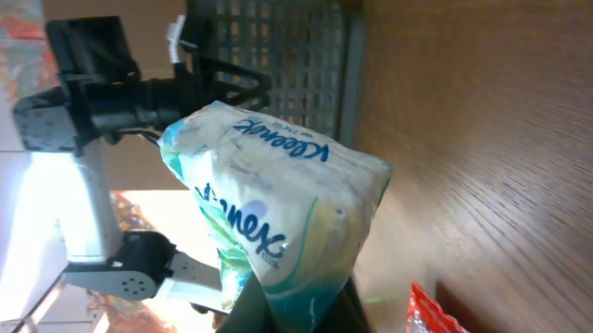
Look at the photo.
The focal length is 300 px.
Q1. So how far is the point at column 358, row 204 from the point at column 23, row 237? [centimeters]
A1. About 272.7 cm.

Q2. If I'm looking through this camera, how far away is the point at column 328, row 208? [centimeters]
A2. About 6.7 cm.

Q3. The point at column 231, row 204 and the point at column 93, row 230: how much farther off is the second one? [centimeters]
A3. About 33.0 cm.

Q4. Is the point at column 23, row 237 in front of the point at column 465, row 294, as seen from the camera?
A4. No.

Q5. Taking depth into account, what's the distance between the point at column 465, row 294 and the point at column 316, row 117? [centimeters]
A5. About 36.7 cm.

